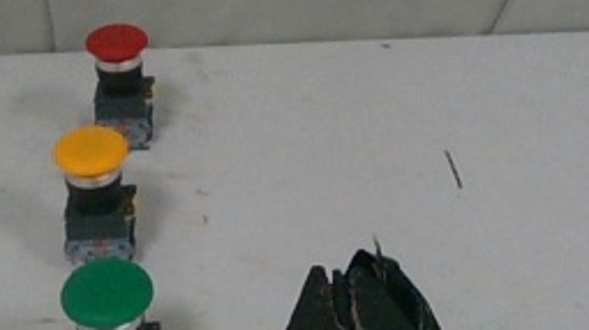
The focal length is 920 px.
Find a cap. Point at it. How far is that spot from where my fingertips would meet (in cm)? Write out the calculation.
Where the fingertips would meet: at (300, 284), depth ≈ 10.0 cm
Cap: at (112, 291), depth ≈ 37.7 cm
Ahead = object depth - fingertip depth = 37.7 - 10.0 = 27.7 cm
Right of the fingertips ≈ -5.6 cm
Down from the fingertips ≈ 6.5 cm
Total distance = √(ahead² + right² + down²) = √(27.7² + (-5.6)² + 6.5²) = 29.0 cm
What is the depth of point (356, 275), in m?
0.094
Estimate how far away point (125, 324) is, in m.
0.370
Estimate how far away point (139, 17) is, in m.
0.679
